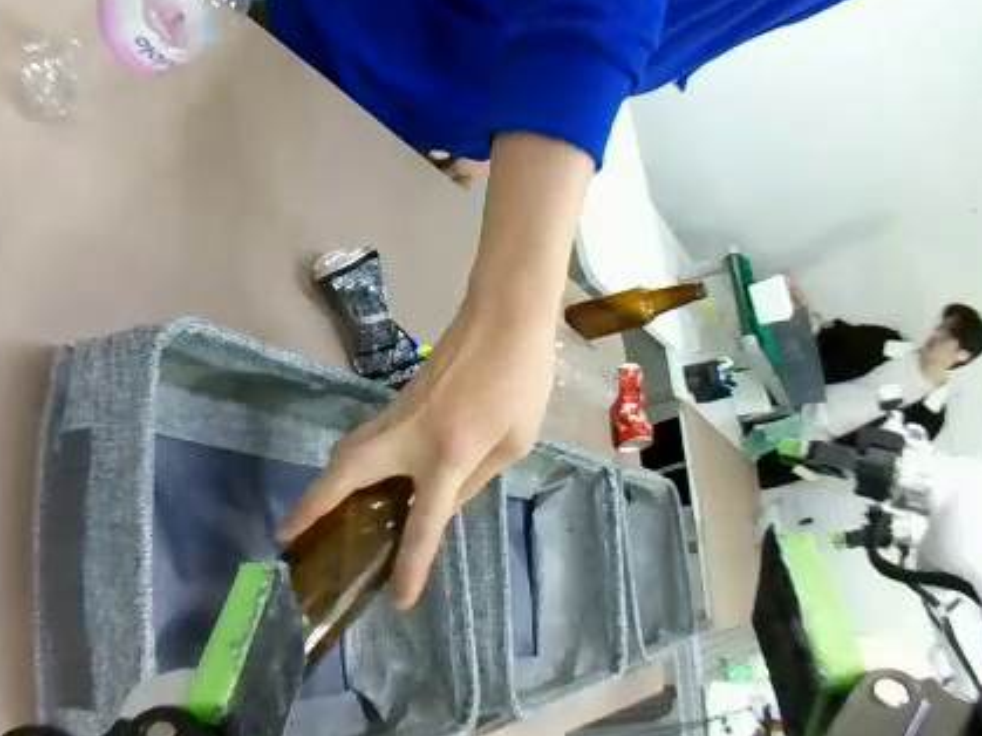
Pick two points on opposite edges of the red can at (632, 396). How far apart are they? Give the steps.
Actual size ~ 12.6 cm
Endpoints: (632, 364), (632, 451)
Apparent size = 451 - 364 = 87 px
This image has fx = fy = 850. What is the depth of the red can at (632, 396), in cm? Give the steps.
Depth = focal length * actual size / apparent size = 850 * 12.6 / 87 = 123.1 cm
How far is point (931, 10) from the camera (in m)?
2.499
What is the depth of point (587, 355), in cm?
117.9
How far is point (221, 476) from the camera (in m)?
0.494
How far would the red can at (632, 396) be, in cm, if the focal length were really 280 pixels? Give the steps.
Depth = focal length * actual size / apparent size = 280 * 12.6 / 87 = 40.6 cm
